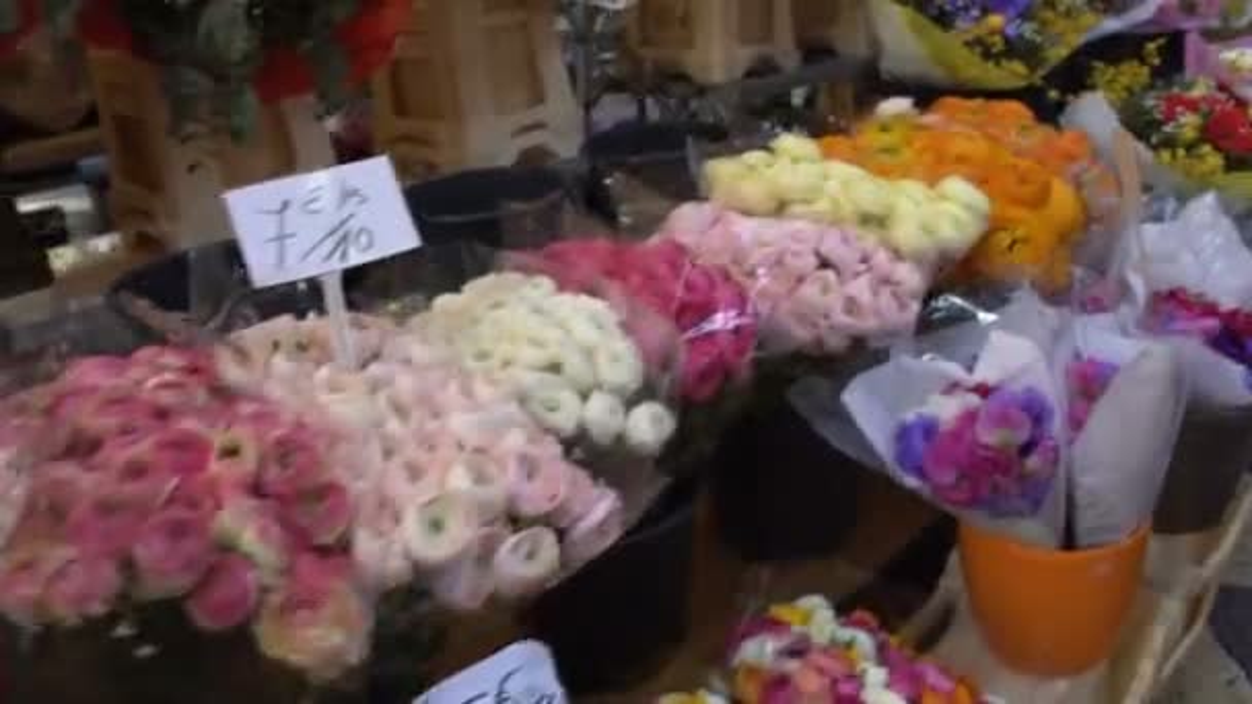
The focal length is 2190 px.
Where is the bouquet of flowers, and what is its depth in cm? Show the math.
Location: (437, 464)
Edge pixels: (252, 328), (577, 567)
Apparent span = √((577 - 252)² + (567 - 328)²) = 403 px
Real span ≈ 27.8 cm
Depth = focal length × real span / apparent span = 2190 × 27.8 / 403 = 151.1 cm
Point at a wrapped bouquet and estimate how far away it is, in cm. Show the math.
Location: (804, 276)
Edge pixels: (664, 225), (915, 318)
Apparent span = √((915 - 664)² + (318 - 225)²) = 268 px
Real span ≈ 22.8 cm
Depth = focal length × real span / apparent span = 2190 × 22.8 / 268 = 186.3 cm
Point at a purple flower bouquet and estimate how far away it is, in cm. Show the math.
Location: (972, 435)
Edge pixels: (863, 373), (1063, 493)
Apparent span = √((1063 - 863)² + (493 - 373)²) = 233 px
Real span ≈ 19.1 cm
Depth = focal length × real span / apparent span = 2190 × 19.1 / 233 = 179.5 cm
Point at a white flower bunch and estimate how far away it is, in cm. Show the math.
Location: (851, 198)
Edge pixels: (705, 165), (985, 229)
Apparent span = √((985 - 705)² + (229 - 165)²) = 287 px
Real span ≈ 26.0 cm
Depth = focal length × real span / apparent span = 2190 × 26.0 / 287 = 198.4 cm
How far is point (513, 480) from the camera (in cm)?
149.3
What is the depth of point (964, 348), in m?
1.906
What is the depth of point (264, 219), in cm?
159.7
